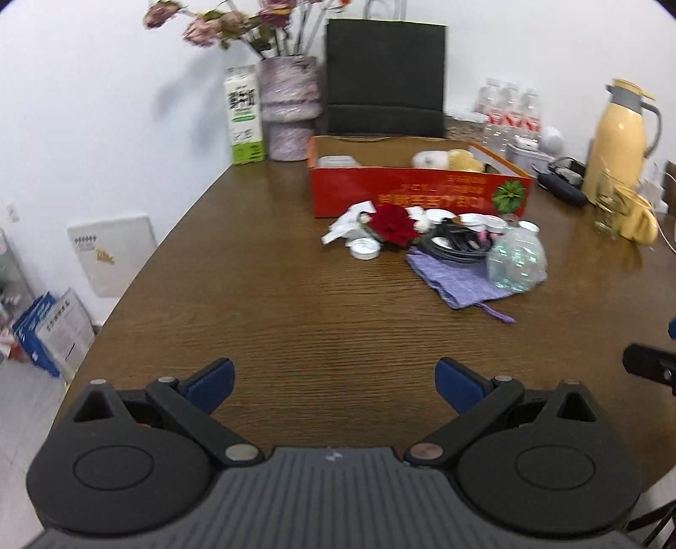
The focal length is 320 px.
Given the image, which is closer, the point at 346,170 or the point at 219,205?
the point at 346,170

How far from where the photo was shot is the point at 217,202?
0.487 m

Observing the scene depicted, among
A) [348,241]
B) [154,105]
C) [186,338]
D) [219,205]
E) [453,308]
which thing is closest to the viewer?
[186,338]

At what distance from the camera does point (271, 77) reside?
54.3 cm

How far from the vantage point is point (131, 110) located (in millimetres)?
653

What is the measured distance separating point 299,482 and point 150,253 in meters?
1.092

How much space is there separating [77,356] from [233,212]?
4.066 ft

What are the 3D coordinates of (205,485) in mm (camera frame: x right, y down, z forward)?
(-25, 38, 47)

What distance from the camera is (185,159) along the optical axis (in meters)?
0.760

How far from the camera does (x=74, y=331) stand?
103.5cm

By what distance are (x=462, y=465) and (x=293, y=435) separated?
15.2 cm

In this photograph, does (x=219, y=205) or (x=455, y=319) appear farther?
(x=219, y=205)

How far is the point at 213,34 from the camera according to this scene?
16.00 inches

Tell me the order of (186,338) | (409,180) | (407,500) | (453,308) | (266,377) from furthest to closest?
(409,180), (453,308), (186,338), (266,377), (407,500)

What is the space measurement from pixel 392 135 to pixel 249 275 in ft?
1.594

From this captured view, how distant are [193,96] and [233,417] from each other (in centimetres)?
79.6

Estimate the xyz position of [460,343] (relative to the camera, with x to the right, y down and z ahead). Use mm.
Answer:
(102, 50, 239)

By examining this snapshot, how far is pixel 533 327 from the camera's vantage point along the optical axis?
24.7 cm

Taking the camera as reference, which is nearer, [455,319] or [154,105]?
[455,319]

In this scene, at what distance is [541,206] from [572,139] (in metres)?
0.474

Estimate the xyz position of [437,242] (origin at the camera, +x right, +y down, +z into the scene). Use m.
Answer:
(0.113, -0.044, 0.334)

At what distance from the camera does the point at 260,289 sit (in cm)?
30.0

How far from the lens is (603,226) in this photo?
1.320 ft
